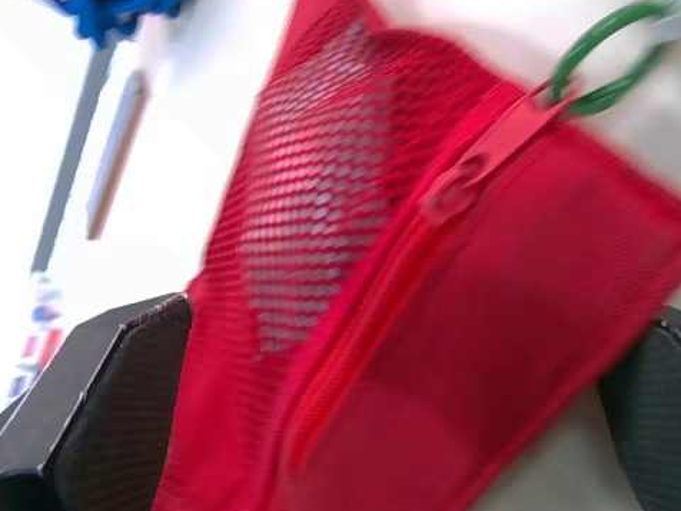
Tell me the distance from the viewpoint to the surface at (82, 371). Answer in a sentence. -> The surface at (82, 371) lies at roughly 6.6 centimeters from the camera.
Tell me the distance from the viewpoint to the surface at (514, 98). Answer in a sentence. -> The surface at (514, 98) lies at roughly 9.7 centimeters from the camera.
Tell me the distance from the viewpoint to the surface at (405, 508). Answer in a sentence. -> The surface at (405, 508) lies at roughly 9.9 centimeters from the camera.
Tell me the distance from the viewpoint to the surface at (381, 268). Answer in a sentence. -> The surface at (381, 268) lies at roughly 10.2 centimeters from the camera.
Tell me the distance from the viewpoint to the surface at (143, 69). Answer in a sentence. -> The surface at (143, 69) lies at roughly 47.8 centimeters from the camera.
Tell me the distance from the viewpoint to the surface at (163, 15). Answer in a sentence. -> The surface at (163, 15) lies at roughly 39.3 centimeters from the camera.
